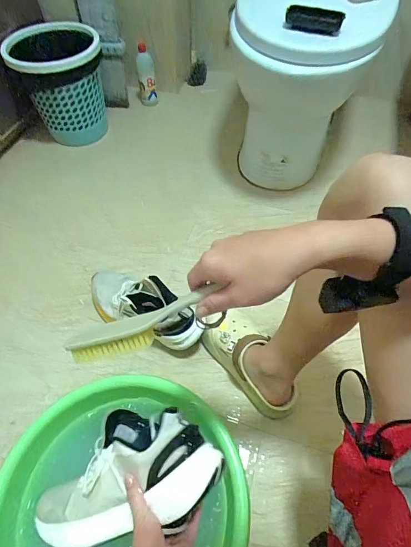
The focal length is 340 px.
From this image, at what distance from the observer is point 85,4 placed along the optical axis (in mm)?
1004

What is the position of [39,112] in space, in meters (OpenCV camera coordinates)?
(-0.486, -0.473, 1.011)

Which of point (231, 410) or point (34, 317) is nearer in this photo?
point (231, 410)

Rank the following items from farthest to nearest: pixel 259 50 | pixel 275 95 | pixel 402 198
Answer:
pixel 275 95 → pixel 259 50 → pixel 402 198

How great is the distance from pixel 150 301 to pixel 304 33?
23.61 inches

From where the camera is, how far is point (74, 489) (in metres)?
0.48

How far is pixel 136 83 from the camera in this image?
3.789 feet

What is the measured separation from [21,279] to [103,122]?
54.6 centimetres

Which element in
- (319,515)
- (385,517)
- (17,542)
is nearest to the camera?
(385,517)

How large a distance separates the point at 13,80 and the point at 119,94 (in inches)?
13.27

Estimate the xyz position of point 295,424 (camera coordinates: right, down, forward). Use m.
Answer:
(0.172, 0.289, 0.660)

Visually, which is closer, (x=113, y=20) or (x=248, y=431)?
(x=248, y=431)

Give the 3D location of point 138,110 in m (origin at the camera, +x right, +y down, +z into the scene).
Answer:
(-0.239, -0.581, 1.223)

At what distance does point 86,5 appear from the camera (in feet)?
3.30

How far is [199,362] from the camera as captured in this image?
73.3cm

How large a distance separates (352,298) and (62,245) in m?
0.77

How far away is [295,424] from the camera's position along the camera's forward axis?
0.66 metres

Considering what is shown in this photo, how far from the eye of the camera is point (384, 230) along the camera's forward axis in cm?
27.7

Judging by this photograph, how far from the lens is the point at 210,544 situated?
49.8cm

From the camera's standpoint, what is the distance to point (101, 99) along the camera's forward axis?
3.420ft

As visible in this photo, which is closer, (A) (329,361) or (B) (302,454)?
(B) (302,454)

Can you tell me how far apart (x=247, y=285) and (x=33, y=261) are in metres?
0.75

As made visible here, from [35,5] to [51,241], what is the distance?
0.76 m
